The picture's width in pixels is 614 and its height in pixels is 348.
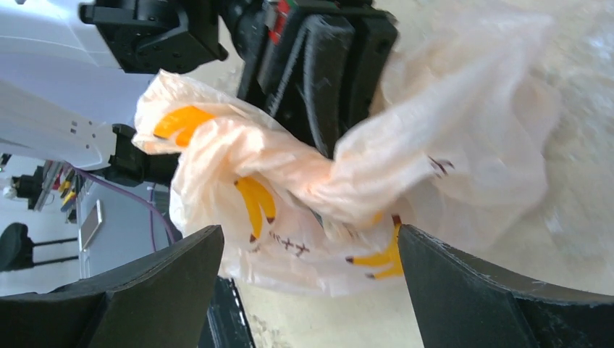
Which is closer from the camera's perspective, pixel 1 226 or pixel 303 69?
pixel 303 69

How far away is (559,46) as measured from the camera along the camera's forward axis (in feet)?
0.798

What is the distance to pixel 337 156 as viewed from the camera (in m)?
0.153

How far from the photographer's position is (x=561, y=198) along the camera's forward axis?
0.229m

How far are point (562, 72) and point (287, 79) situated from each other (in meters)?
0.224

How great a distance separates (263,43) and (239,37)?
4.5cm

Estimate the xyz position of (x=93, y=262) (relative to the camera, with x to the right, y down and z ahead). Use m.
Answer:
(-0.567, 0.218, 0.804)

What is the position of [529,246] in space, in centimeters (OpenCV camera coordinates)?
(16.5, 5.2, 23.7)

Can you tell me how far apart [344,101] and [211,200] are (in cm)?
9.2

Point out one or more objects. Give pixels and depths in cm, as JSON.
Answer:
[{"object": "bag", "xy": [253, 196], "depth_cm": 19.0}]

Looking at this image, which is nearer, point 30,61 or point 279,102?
point 279,102

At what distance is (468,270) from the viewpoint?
87 mm

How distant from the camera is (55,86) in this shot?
65.7 centimetres

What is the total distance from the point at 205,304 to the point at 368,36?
13.8 cm

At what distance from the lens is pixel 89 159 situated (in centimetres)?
43.4

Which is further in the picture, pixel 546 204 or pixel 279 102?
pixel 546 204

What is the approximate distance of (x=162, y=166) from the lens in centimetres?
54.3

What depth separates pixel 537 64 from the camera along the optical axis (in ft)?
0.823
